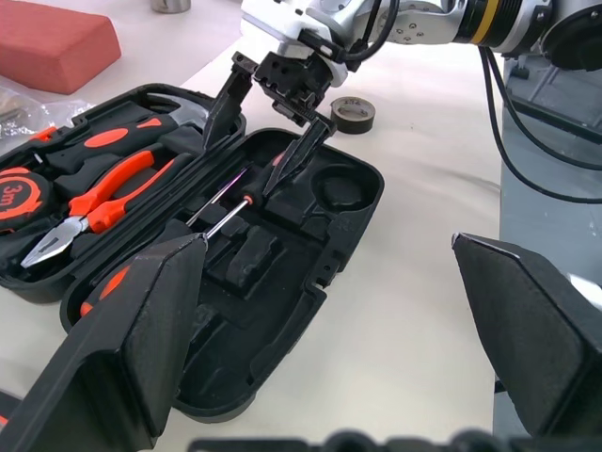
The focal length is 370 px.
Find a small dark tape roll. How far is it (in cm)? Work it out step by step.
Location: (352, 113)
Edge pixels: (331, 115), (374, 115)
Span in the image = 374 - 331 = 43 px
Physical span: about 4.9 cm
Depth = focal length * physical span / span in the image = 370 * 4.9 / 43 = 42.2 cm
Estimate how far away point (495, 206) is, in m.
0.352
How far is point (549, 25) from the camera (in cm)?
28.6
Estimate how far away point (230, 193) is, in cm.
31.3
